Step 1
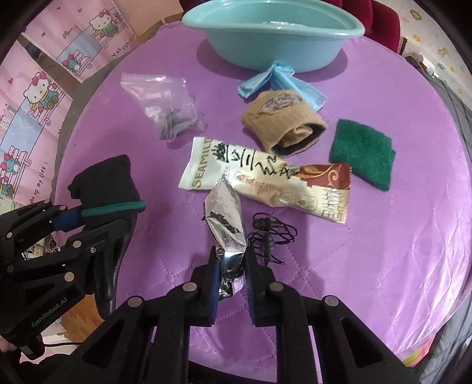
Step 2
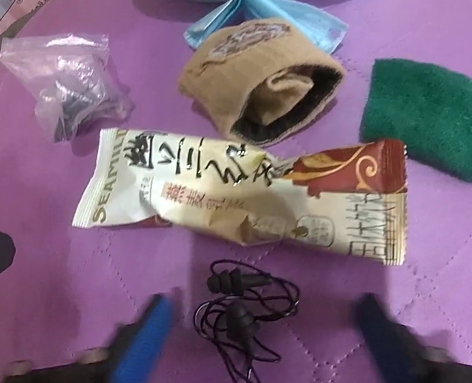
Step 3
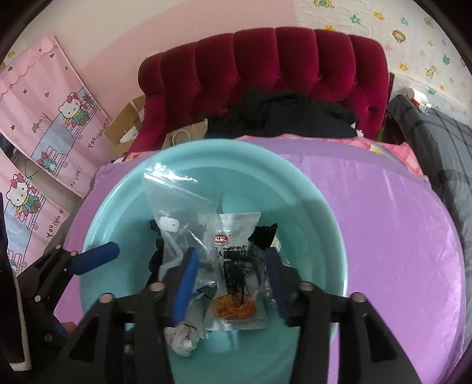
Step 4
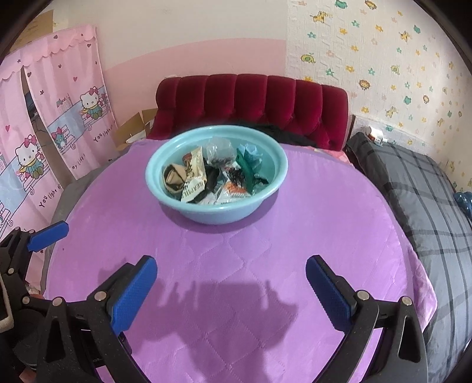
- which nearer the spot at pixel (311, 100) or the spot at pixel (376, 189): the spot at pixel (376, 189)
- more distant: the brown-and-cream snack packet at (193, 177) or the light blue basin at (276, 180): the brown-and-cream snack packet
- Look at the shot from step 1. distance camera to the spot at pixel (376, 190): 15.5 cm
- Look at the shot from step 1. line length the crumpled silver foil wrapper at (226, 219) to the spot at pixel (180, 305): 6.4 cm
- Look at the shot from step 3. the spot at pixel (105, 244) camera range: 17.0 cm
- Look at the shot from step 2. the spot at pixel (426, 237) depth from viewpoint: 11.5 cm
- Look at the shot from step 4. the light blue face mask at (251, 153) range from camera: 35.0 cm
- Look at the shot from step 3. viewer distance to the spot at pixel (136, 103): 99.3 cm
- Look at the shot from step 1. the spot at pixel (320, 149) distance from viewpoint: 17.8 cm
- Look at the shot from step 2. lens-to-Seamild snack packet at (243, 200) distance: 13.3 cm
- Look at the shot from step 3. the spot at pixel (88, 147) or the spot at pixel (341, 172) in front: the spot at pixel (341, 172)
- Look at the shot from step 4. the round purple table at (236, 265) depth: 29.2 cm
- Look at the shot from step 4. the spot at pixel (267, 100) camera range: 98.4 cm
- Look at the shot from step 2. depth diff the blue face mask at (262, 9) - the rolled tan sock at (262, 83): 4.0 cm
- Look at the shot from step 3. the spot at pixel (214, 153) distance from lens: 19.5 cm
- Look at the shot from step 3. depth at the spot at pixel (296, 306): 7.3 cm
